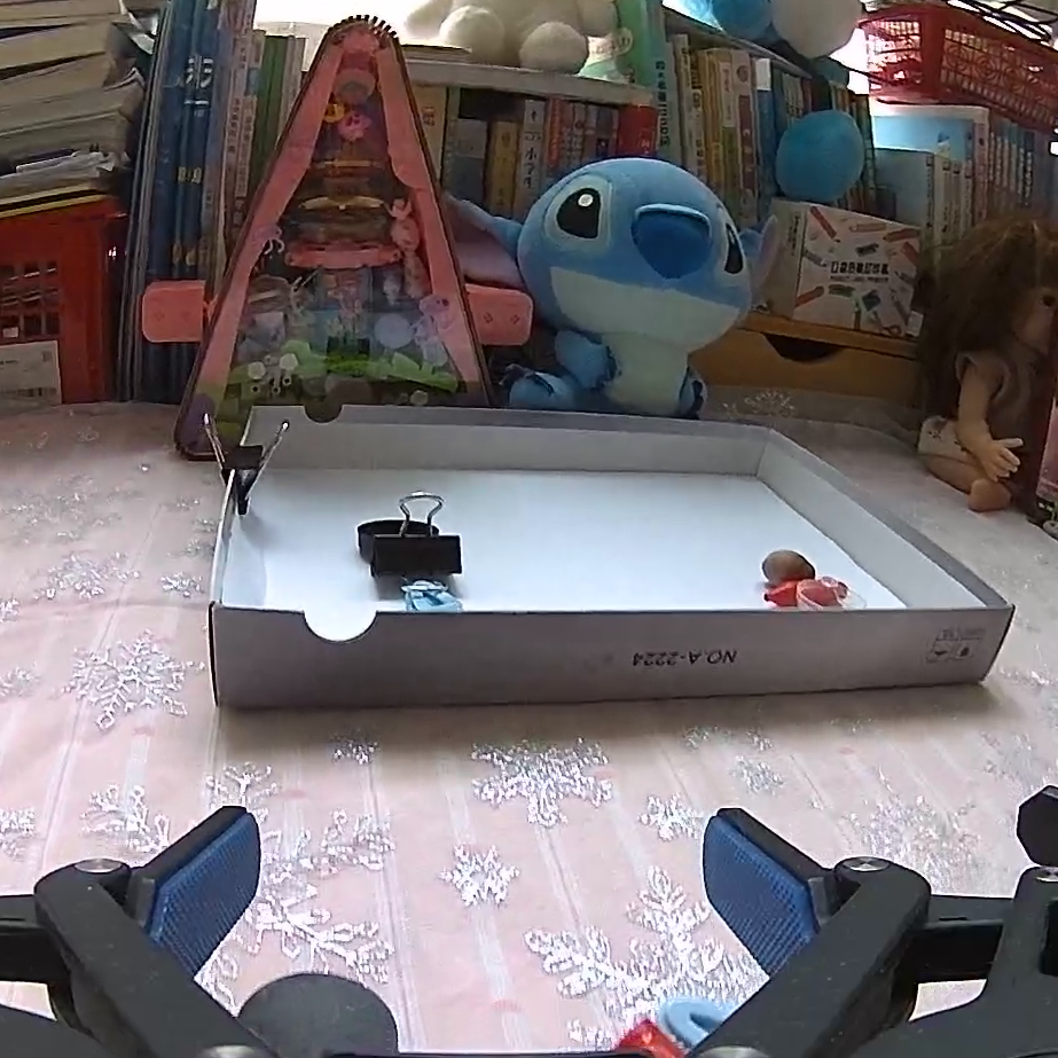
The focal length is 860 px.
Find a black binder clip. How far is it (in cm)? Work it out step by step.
Pixel: (400, 546)
Opposite edges: (367, 561), (439, 531)
Size in pixels = sqrt((439 - 367)^2 + (561 - 531)^2) = 78 px
Real size ≈ 3.1 cm
Depth = focal length * real size / size in pixels = 860 * 3.1 / 78 = 34.2 cm
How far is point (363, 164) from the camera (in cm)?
41.8
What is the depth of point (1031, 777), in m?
0.264
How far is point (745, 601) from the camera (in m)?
0.357
